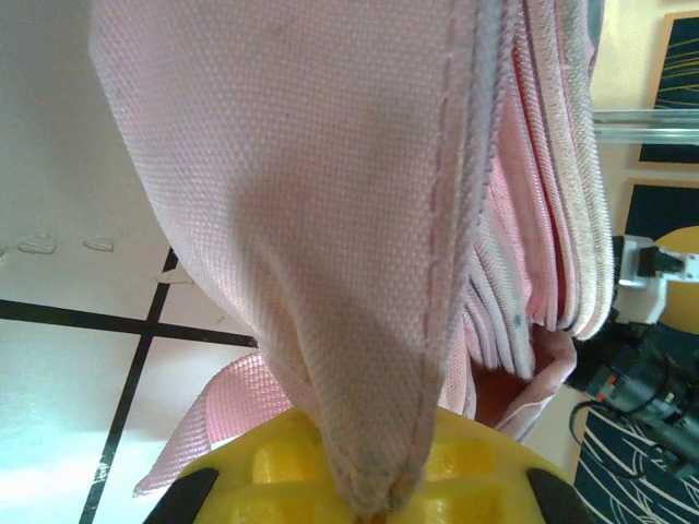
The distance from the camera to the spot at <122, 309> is 4.4 in.
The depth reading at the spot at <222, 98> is 2.5 in.
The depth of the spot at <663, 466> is 25.5 in.
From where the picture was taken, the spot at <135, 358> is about 4.6 in away.
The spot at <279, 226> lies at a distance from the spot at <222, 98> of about 0.8 in.
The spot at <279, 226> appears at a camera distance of 2.6 in.
